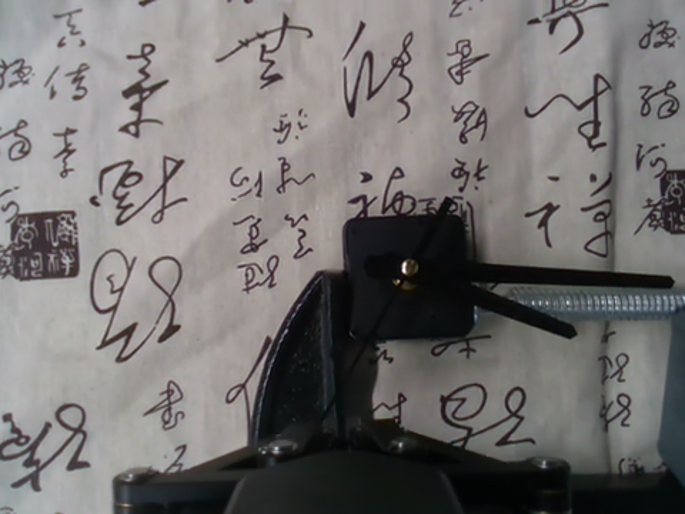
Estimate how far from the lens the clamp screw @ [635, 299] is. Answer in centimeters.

28.3 centimeters.

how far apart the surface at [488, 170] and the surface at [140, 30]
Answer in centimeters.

17.5 centimeters.

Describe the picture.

A black clock movement with hands sits by a black gripper and a threaded metal rod, above a pale cloth covered in dark calligraphy.

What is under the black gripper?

a pale cloth with dark writing

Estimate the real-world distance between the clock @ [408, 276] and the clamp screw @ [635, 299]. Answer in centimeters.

10.3 centimeters.

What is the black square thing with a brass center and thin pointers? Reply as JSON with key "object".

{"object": "clock movement"}

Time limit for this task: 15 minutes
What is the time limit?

15 minutes

